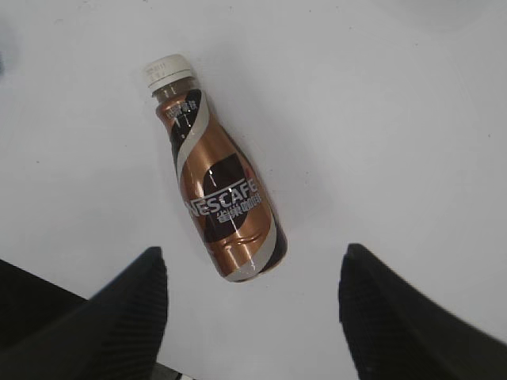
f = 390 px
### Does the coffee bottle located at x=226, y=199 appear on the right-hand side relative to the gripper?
no

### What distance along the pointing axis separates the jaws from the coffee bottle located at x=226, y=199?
13.2cm

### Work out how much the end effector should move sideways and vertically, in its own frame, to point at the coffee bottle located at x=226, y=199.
1.5cm to the left, then 5.1cm down

